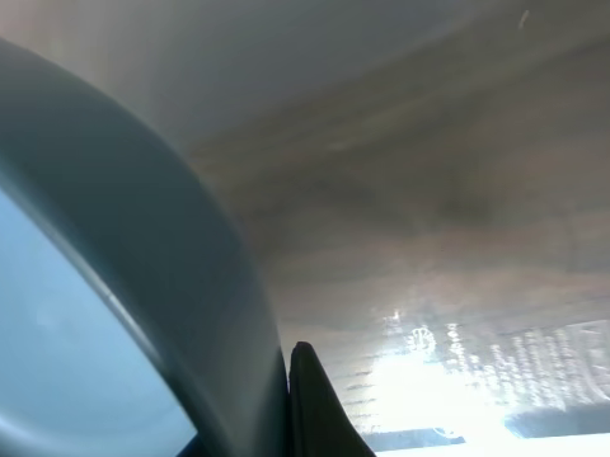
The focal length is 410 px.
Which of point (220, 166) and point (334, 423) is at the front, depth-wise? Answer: It looks like point (334, 423) is nearer.
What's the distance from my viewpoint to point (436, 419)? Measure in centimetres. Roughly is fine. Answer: It's roughly 15 centimetres from the lens.
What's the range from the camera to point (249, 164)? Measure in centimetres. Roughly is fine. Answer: It's about 17 centimetres away.
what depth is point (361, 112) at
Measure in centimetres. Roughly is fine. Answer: Point (361, 112) sits about 16 centimetres away.
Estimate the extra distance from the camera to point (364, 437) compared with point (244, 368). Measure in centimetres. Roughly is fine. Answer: Point (364, 437) is 9 centimetres farther back.
